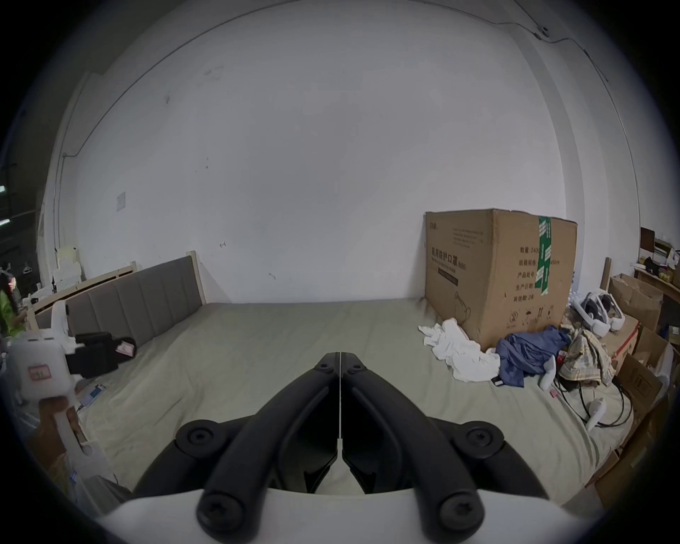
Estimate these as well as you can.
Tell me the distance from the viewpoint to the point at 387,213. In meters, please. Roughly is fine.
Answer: About 1.06 meters
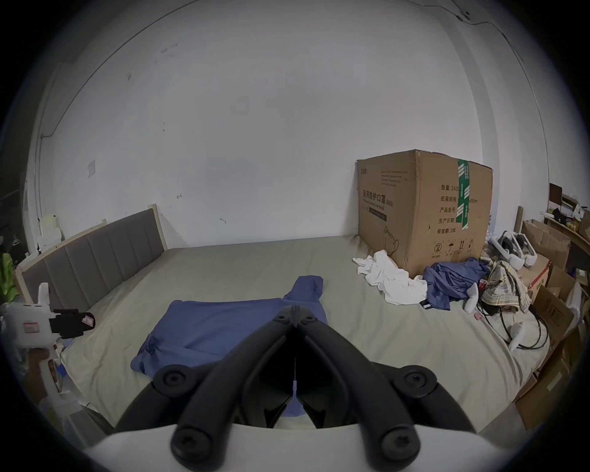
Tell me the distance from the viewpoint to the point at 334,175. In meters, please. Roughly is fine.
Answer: About 1.05 meters
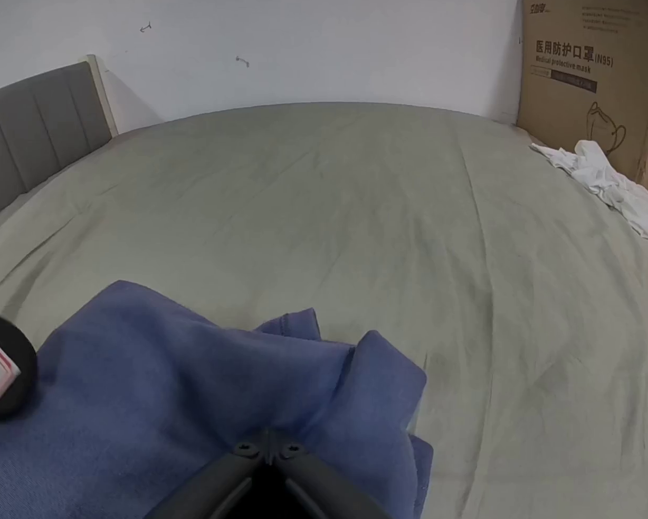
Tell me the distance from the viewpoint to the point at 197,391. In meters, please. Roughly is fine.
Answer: About 0.11 meters
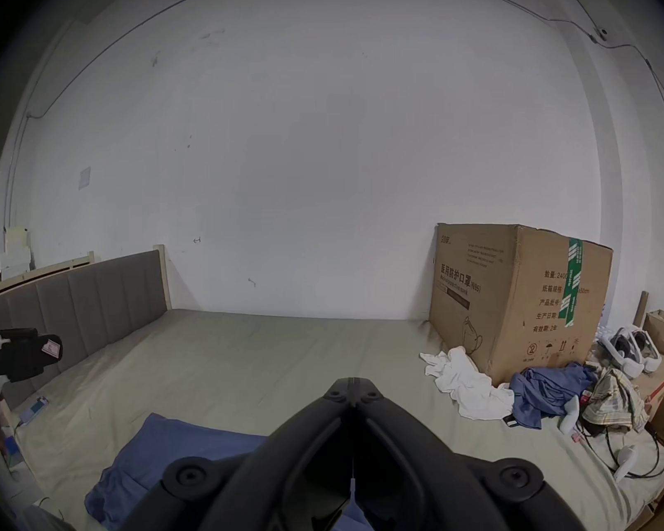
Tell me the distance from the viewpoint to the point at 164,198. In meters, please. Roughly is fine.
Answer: About 1.15 meters
